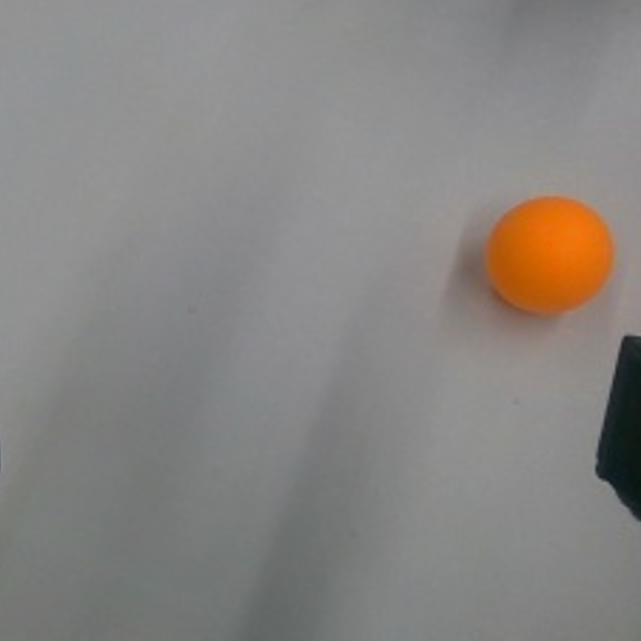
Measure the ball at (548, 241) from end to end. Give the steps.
Real size: about 3.9 cm
Endpoints: (548, 197), (548, 314)
Apparent size = 314 - 197 = 117 px
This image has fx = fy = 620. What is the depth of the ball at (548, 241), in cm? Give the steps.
Depth = focal length * real size / apparent size = 620 * 3.9 / 117 = 20.7 cm
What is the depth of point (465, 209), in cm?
25.2
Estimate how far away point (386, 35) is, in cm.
29.1
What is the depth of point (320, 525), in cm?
21.7
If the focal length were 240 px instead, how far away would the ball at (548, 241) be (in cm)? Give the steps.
Depth = focal length * real size / apparent size = 240 * 3.9 / 117 = 8.0 cm
